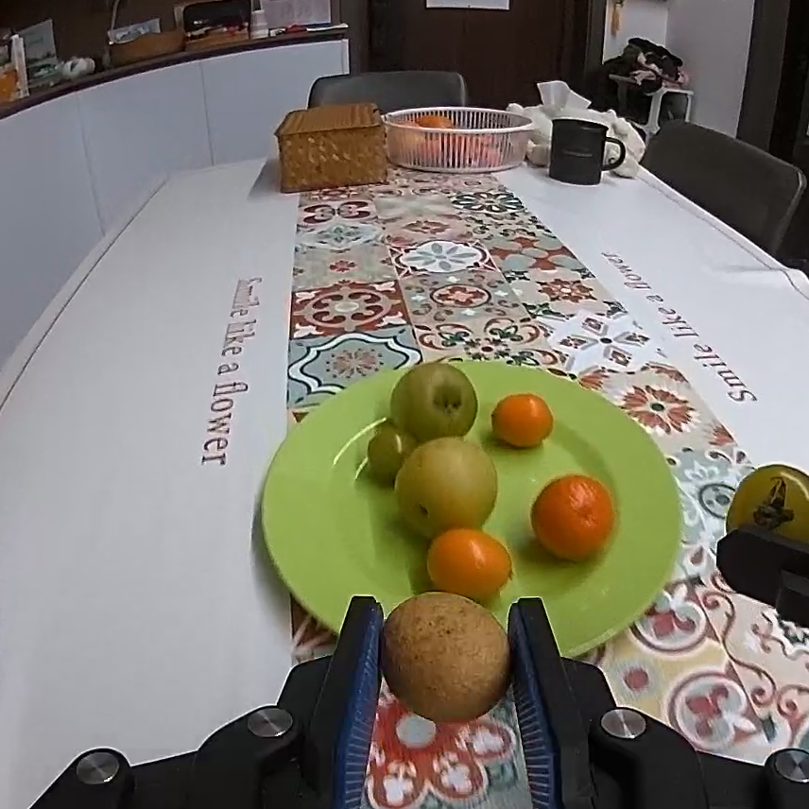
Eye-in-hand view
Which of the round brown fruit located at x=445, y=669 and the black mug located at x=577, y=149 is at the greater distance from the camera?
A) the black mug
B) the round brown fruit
A) the black mug
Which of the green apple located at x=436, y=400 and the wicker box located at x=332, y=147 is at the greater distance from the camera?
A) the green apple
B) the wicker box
B) the wicker box
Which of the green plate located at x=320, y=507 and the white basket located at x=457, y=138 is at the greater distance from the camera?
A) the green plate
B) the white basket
B) the white basket
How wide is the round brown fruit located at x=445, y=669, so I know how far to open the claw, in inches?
1.0 inches
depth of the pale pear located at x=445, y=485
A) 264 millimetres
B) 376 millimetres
A) 264 millimetres
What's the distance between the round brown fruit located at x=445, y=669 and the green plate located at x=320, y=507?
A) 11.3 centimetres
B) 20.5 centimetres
B) 20.5 centimetres
